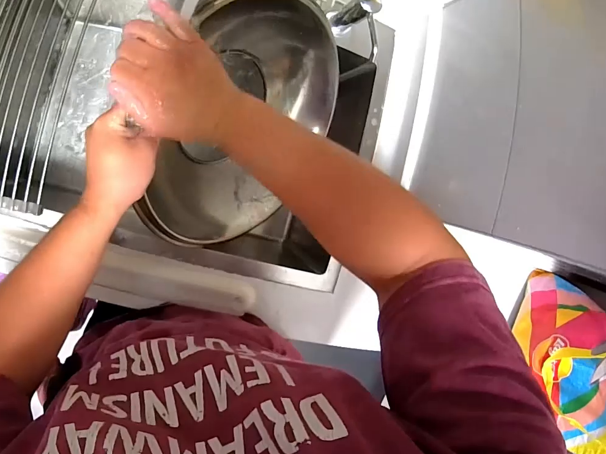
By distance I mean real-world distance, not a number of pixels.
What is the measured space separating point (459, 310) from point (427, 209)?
0.09m

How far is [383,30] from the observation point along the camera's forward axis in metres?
0.55

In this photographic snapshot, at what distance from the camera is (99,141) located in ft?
0.96

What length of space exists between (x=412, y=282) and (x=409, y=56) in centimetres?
43.9

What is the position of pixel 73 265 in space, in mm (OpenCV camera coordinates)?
(-191, 35, 274)

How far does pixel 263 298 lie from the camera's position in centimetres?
56.0

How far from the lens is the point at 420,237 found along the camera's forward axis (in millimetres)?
288

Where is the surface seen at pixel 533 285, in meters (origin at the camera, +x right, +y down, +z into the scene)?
(0.536, 0.130, 0.734)

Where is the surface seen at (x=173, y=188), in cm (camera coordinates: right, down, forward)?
(-14.9, -4.4, 41.5)

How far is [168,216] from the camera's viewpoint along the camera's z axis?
421 mm

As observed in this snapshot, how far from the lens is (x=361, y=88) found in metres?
0.58

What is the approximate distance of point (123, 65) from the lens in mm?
272

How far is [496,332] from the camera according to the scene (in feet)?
0.75

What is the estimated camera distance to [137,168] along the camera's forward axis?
1.017ft

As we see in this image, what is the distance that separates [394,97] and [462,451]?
518mm

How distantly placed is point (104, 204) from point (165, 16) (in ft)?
0.58
